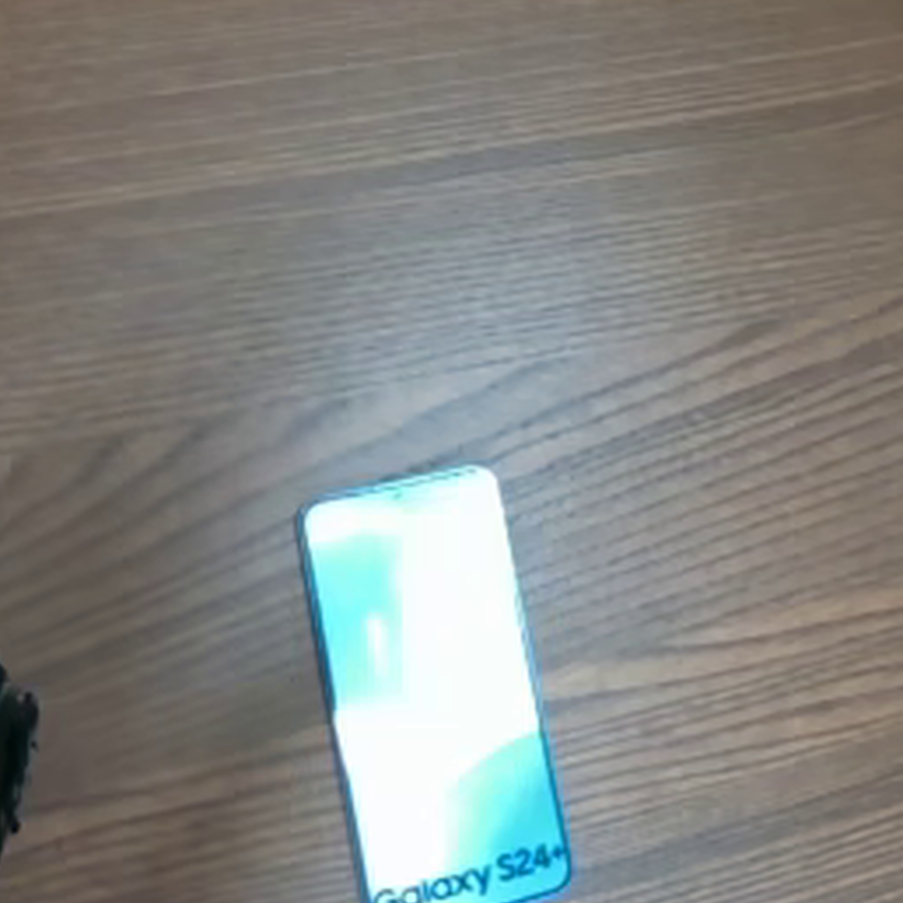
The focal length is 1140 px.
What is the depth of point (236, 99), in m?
0.46
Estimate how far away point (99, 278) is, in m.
0.43
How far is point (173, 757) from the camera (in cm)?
40.3
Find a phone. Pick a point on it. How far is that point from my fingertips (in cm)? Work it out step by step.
Where the fingertips would meet: pixel (562, 708), depth: about 9.5 cm
Phone: pixel (411, 568), depth: about 43.0 cm
Ahead = object depth - fingertip depth = 43.0 - 9.5 = 33.5 cm
Right of the fingertips: about -6.0 cm
Down from the fingertips: about 6.5 cm
Total distance = sqrt(ahead^2 + right^2 + down^2) = sqrt(33.5^2 + (-6.0)^2 + 6.5^2) = 34.6 cm
